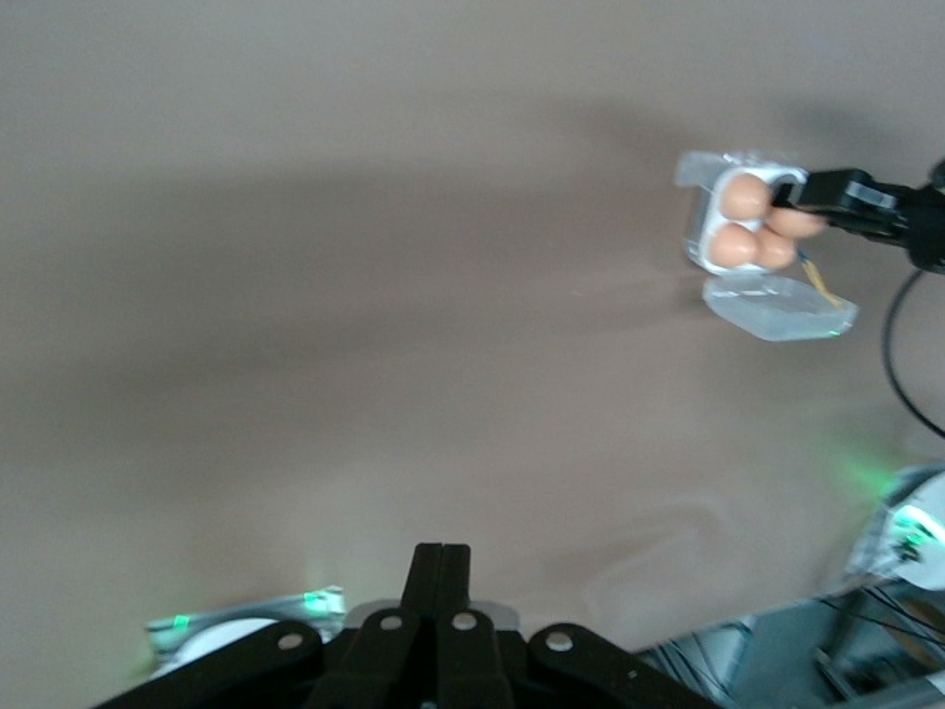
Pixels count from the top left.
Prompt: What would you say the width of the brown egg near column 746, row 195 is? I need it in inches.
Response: 1.8

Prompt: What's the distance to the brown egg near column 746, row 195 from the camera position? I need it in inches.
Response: 19.9

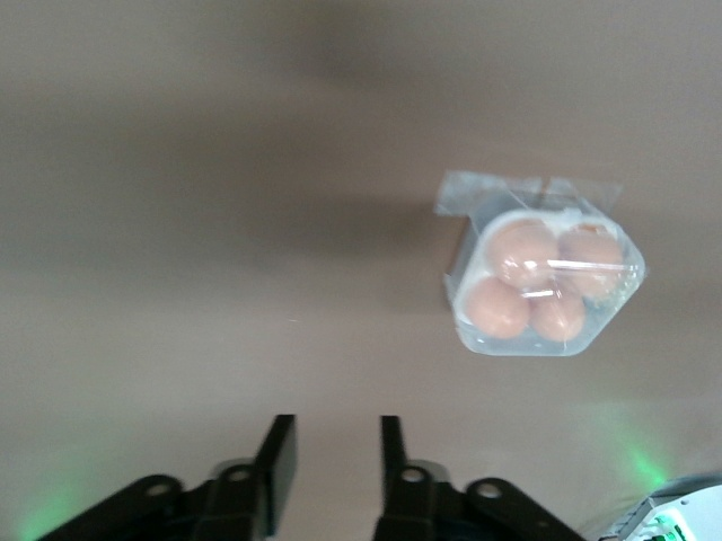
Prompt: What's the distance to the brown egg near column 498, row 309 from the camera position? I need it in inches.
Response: 11.4

